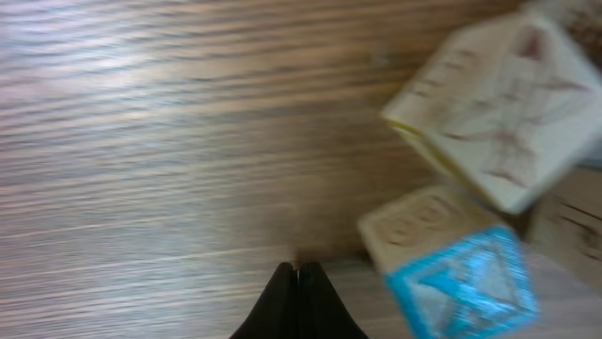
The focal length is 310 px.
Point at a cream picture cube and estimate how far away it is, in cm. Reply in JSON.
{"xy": [496, 113], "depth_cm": 6.0}
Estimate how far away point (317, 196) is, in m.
0.10
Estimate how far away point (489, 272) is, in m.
0.07
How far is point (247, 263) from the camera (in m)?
0.10
